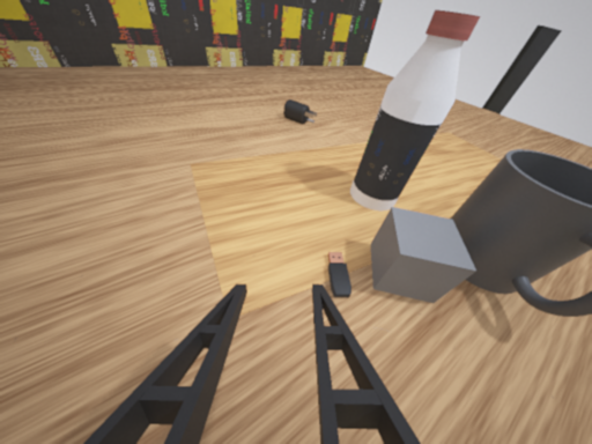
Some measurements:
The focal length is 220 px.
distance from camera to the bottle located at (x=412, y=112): 17.6 centimeters
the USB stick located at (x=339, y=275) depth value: 17.4 centimeters
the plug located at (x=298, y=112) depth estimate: 37.9 centimeters
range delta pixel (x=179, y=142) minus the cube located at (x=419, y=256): 16.2 centimeters
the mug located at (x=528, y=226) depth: 14.7 centimeters
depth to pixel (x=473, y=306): 17.7 centimeters
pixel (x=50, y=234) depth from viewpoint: 18.0 centimeters
